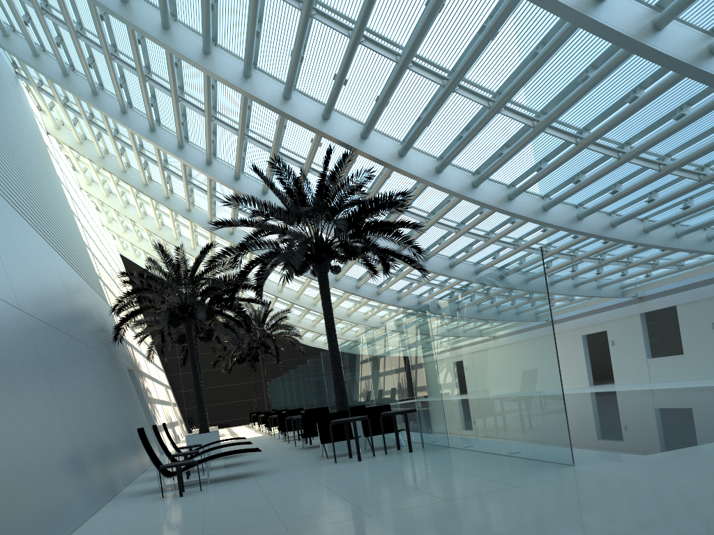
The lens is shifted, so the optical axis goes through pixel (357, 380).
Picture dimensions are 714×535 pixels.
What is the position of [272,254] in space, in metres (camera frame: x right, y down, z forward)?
(-1.97, -2.95, 14.24)

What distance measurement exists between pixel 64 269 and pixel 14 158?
105 inches

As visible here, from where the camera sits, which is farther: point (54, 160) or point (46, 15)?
point (54, 160)

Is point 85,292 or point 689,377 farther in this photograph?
point 689,377

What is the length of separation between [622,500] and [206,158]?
17539 millimetres

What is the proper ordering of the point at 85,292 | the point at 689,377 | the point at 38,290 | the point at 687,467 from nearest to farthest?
the point at 687,467
the point at 38,290
the point at 85,292
the point at 689,377

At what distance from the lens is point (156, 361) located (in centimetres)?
3726

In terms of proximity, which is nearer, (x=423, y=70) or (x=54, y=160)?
(x=423, y=70)

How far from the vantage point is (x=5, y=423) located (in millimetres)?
6726

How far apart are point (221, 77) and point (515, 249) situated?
9.52 metres

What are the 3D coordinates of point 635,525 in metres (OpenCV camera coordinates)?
(2.01, 1.05, 4.38)

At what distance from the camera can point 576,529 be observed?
14.7 feet

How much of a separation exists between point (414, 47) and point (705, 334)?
14.7 m

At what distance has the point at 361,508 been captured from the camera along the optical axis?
651 centimetres

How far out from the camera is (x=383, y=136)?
14055mm

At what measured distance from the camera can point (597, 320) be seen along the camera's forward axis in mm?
25254

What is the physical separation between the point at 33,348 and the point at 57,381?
0.86 meters

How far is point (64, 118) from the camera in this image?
76.7ft

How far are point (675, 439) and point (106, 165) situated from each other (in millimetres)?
23357

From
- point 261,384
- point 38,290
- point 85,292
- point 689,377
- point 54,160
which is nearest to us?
point 38,290

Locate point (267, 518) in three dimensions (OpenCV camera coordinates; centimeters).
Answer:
(-99, 152, 669)

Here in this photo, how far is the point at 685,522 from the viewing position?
14.0 feet

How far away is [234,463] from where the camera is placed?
1401cm
